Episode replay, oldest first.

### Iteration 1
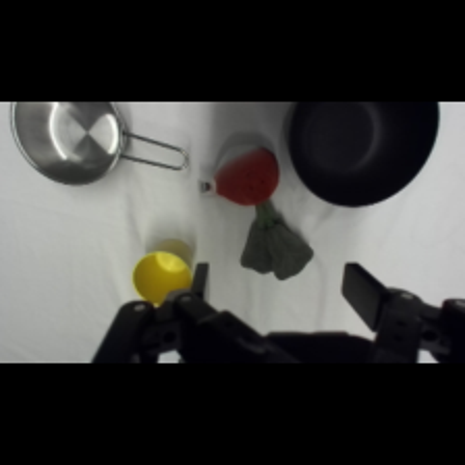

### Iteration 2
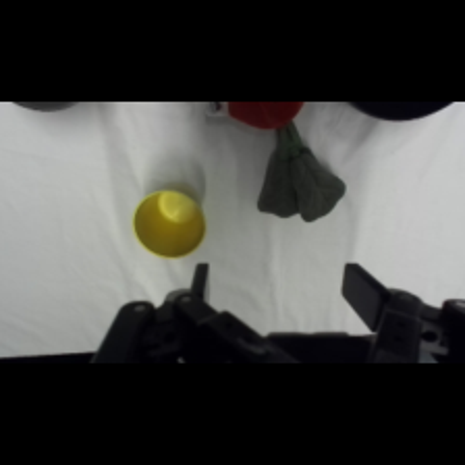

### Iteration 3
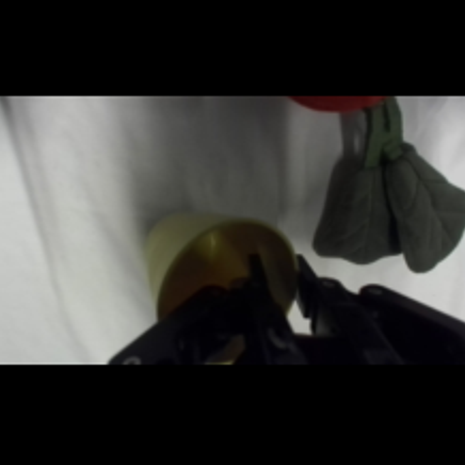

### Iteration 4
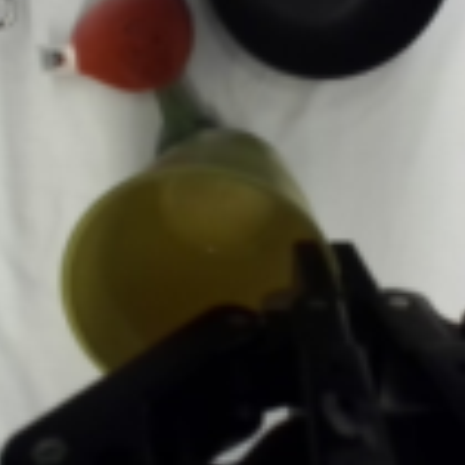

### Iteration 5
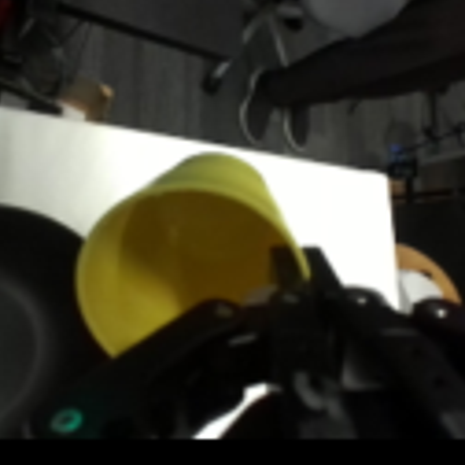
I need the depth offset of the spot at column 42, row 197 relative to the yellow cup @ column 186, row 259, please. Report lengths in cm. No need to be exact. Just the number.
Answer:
11
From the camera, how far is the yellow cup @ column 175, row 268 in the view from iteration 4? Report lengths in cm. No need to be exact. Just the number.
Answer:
21
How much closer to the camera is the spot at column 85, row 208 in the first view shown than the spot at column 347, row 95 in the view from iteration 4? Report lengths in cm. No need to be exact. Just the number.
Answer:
6
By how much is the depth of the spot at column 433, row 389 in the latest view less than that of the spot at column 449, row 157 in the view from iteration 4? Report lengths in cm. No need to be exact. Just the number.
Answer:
38
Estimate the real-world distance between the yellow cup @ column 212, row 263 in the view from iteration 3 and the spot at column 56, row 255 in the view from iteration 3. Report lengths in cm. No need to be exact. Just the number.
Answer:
12
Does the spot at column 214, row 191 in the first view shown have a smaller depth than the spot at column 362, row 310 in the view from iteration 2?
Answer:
no
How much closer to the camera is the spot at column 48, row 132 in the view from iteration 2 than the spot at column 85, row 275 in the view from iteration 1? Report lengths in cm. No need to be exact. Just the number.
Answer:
11
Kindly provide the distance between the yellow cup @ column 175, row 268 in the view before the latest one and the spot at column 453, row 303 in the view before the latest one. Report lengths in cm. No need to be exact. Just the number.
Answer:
38
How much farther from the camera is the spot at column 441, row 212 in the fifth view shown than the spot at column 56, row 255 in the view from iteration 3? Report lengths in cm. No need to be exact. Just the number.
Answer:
136
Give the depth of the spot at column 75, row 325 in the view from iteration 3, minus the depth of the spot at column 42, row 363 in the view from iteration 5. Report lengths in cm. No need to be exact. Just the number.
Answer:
-9
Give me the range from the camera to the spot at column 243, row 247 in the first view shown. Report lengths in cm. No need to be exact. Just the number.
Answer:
40
